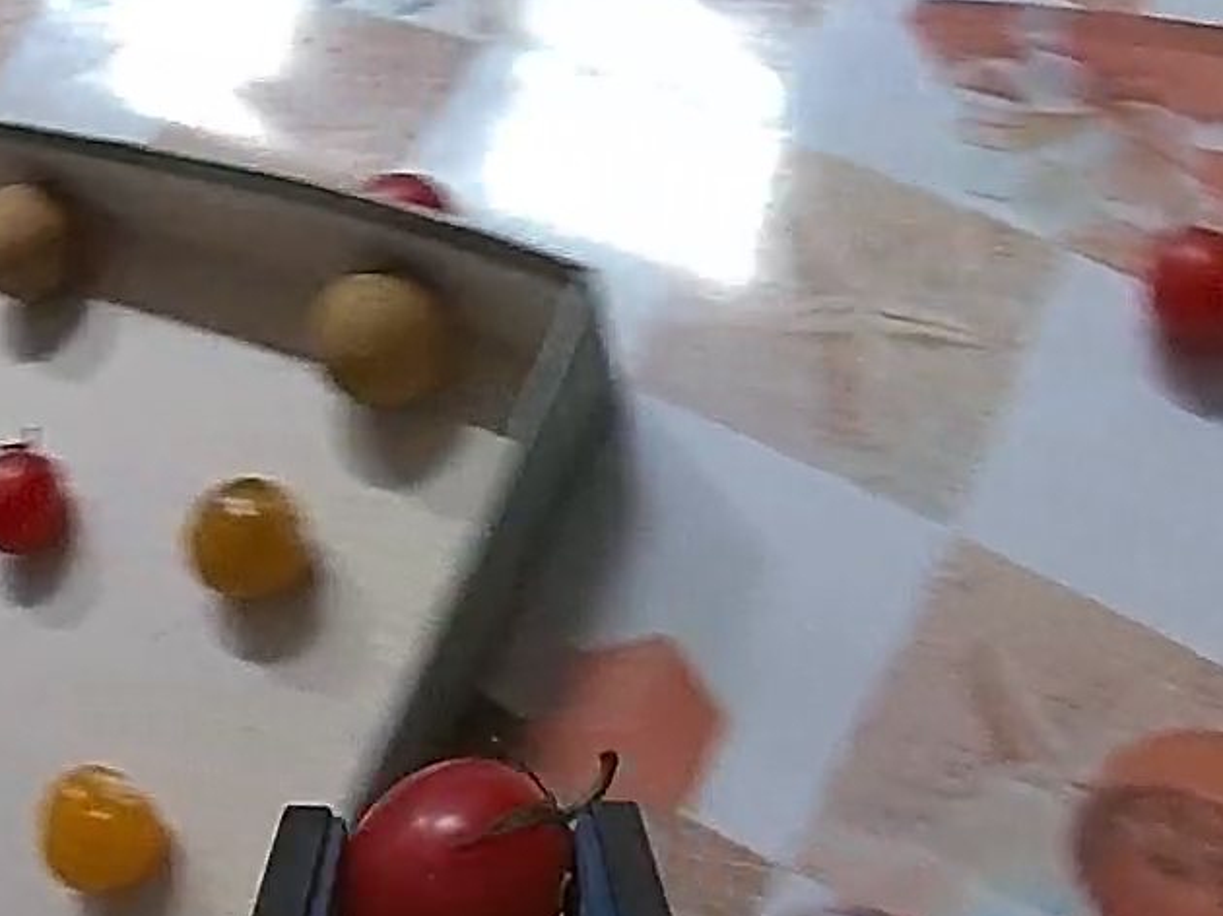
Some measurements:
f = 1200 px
If you tore the picture into two strips with a vertical tear separating the yellow cherry tomato @ 98,827 from the red cherry tomato @ 455,870, which strip would the red cherry tomato @ 455,870 be on, the right or left strip?

right

Which image direction, left or right, takes a centred tool toward the yellow cherry tomato @ 98,827?

left

Assuming the yellow cherry tomato @ 98,827 and the red cherry tomato @ 455,870 were identical in real size, which would cover fewer pixels, the red cherry tomato @ 455,870 or the yellow cherry tomato @ 98,827?

the yellow cherry tomato

